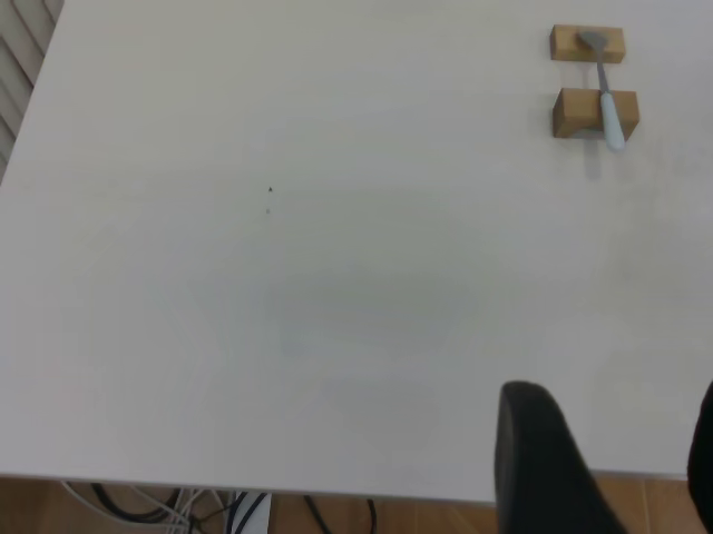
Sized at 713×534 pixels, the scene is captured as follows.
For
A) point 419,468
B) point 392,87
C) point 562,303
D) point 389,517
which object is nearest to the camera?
point 419,468

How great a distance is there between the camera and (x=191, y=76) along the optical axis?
23.78 inches

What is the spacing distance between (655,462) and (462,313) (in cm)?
16.1

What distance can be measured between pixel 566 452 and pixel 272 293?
0.427 metres

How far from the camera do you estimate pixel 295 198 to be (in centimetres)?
54.9

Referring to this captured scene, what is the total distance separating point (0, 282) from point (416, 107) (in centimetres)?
35.8

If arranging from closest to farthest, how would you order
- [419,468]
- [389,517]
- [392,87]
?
[419,468] → [392,87] → [389,517]

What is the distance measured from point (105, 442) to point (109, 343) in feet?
0.235

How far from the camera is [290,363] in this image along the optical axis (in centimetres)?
48.9

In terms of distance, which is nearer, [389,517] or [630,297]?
[630,297]

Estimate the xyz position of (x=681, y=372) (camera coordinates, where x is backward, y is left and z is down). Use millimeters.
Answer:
(-484, -223, 69)

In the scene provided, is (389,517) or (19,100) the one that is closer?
(19,100)

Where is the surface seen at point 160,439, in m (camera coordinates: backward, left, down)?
(-0.466, 0.137, 0.112)

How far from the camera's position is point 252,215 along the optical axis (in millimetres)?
542

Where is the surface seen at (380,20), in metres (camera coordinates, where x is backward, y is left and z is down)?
(-0.632, -0.015, -0.235)

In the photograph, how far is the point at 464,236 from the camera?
1.750ft

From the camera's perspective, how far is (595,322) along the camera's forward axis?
0.501m

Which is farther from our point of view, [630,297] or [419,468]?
[630,297]

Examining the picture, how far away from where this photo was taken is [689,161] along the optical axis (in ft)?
1.845

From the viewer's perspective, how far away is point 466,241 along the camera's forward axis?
20.90 inches

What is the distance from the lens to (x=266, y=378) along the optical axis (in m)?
0.484

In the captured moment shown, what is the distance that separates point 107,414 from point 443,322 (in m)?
0.245

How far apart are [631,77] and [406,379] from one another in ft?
1.120
